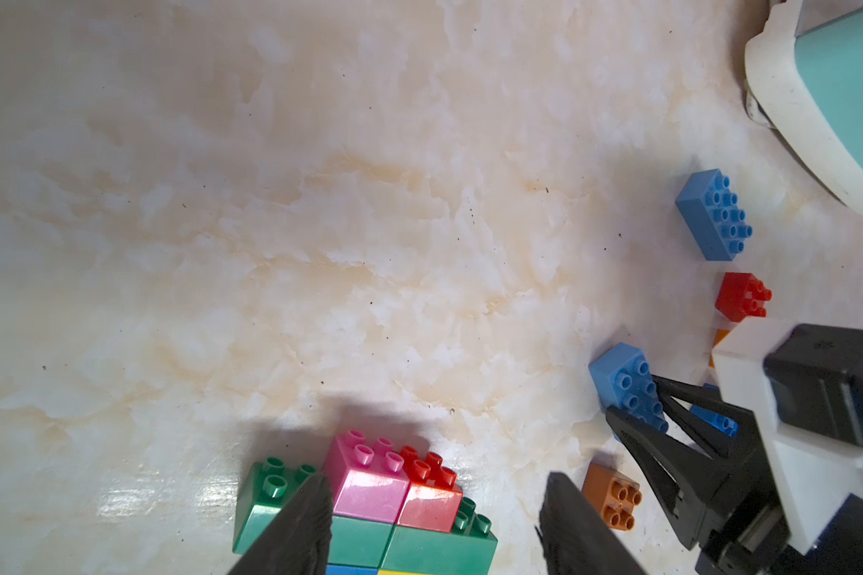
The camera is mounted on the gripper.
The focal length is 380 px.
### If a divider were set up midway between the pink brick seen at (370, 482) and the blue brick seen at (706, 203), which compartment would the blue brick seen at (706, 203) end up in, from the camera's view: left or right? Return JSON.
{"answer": "right"}

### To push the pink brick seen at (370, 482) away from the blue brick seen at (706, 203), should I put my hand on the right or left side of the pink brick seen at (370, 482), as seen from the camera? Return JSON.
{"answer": "right"}

